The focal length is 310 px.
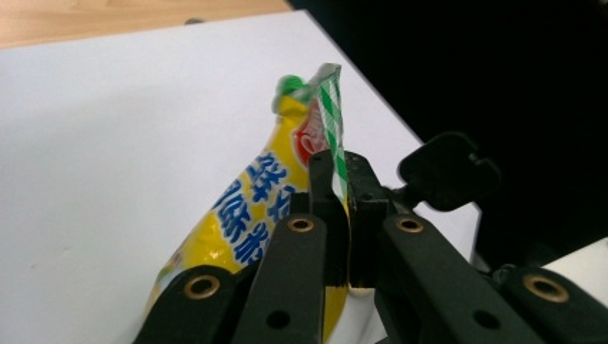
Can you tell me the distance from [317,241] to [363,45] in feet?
2.712

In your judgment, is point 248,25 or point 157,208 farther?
point 248,25

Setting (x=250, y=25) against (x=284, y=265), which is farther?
(x=250, y=25)

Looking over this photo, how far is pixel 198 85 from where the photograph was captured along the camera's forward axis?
1.117 feet

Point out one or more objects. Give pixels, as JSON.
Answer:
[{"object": "bag", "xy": [250, 208]}]

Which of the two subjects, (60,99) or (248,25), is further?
(248,25)

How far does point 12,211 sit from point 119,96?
0.126 metres

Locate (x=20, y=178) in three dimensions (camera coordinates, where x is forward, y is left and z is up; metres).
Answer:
(0.209, 0.192, -0.004)

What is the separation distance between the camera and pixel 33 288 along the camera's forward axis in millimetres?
186

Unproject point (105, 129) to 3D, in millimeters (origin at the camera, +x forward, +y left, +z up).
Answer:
(258, 166, 35)

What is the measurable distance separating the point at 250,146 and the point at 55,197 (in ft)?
0.576

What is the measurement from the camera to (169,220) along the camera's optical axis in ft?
0.829

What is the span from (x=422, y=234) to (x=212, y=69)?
0.349m

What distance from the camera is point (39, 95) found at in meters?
0.242

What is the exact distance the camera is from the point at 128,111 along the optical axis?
0.278 metres

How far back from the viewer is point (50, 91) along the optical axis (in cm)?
24.8

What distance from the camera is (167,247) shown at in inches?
9.51

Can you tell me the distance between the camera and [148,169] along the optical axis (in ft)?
0.862
